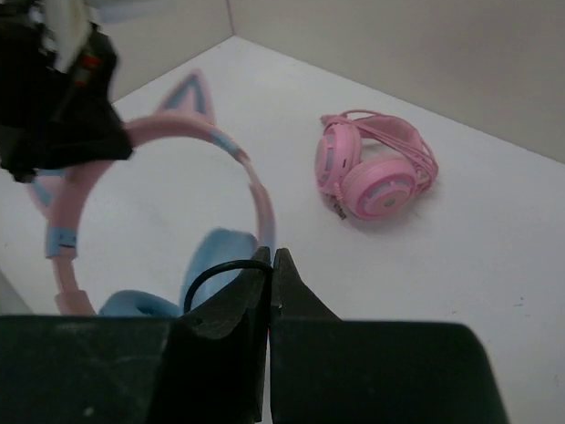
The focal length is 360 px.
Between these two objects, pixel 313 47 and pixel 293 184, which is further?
pixel 313 47

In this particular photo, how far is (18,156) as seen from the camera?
20.1cm

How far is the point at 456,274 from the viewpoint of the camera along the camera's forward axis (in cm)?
46.7

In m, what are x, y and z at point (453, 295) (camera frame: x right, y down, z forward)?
(0.217, 0.107, 0.450)

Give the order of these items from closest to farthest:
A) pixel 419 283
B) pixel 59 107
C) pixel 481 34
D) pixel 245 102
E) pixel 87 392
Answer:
pixel 87 392
pixel 59 107
pixel 419 283
pixel 481 34
pixel 245 102

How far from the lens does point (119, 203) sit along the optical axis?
0.58 m

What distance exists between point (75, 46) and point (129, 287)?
37.3 cm

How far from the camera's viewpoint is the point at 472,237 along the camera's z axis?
502 mm

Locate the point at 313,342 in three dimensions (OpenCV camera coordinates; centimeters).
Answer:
(0.3, 1.2, 3.2)

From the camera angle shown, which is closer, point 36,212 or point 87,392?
point 87,392

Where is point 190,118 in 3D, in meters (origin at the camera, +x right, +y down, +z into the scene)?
(-0.071, -0.072, 0.274)

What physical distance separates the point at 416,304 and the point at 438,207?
6.63 inches

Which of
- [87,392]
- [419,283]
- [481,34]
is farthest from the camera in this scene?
[481,34]

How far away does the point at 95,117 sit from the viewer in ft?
0.72

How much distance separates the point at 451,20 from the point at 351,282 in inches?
17.24

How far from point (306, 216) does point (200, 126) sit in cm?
29.5

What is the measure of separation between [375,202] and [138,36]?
1.992 feet

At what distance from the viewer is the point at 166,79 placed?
79.9cm

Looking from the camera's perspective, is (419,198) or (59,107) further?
(419,198)

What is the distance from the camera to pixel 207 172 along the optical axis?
2.003 ft

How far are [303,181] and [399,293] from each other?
0.759 ft

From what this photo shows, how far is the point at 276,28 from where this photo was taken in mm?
805

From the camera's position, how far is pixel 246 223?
539 mm
